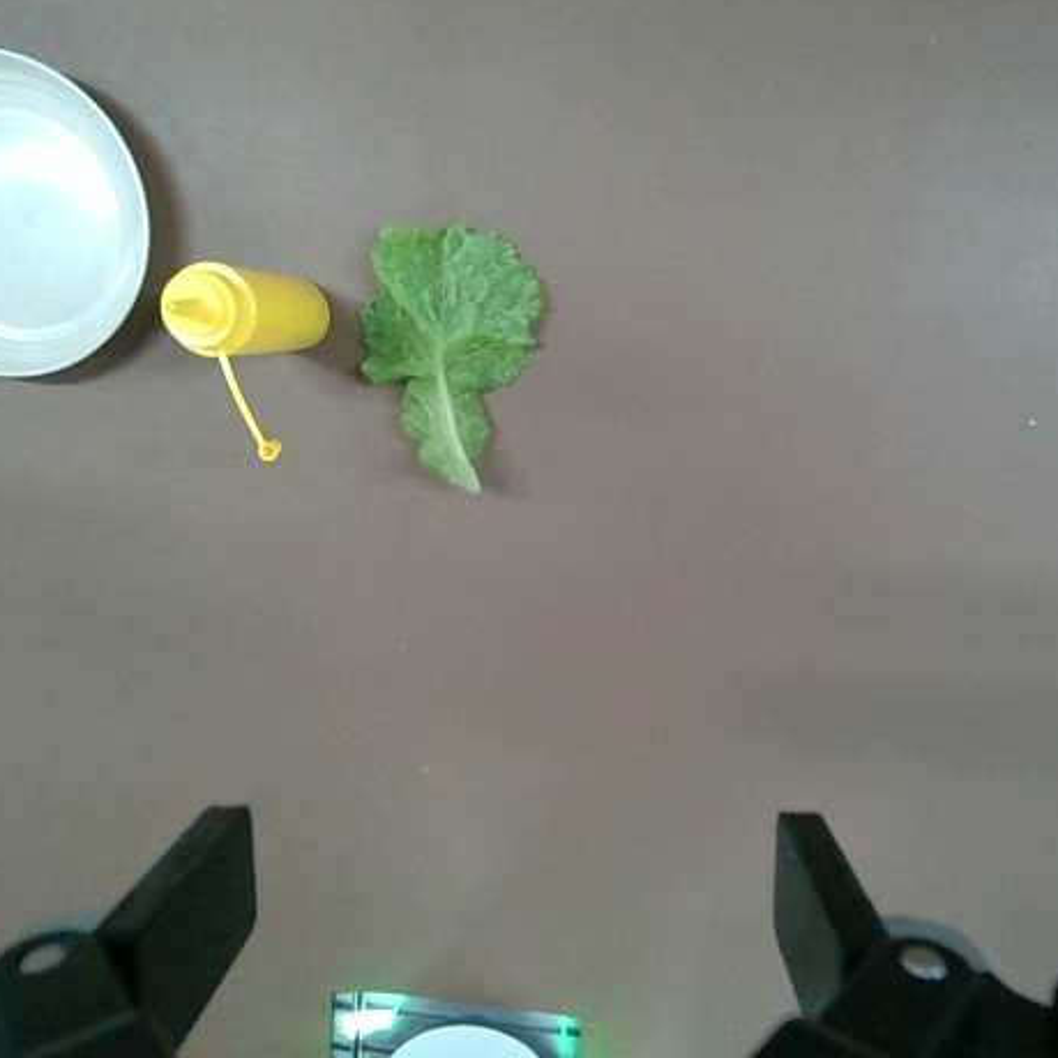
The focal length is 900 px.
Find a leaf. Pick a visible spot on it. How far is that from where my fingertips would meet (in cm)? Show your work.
Where the fingertips would meet: pixel (523, 833), depth: about 16.4 cm
Leaf: pixel (455, 307), depth: about 57.2 cm
Ahead = object depth - fingertip depth = 57.2 - 16.4 = 40.8 cm
Right of the fingertips: about -7.0 cm
Down from the fingertips: about -18.9 cm
Distance = sqrt(ahead^2 + right^2 + down^2) = sqrt(40.8^2 + (-7.0)^2 + (-18.9)^2) = 45.5 cm
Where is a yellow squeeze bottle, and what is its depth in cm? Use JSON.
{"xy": [224, 310], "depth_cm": 44.5}
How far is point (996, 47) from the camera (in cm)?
54.5
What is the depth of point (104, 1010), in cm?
9.7
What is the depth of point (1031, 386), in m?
0.587
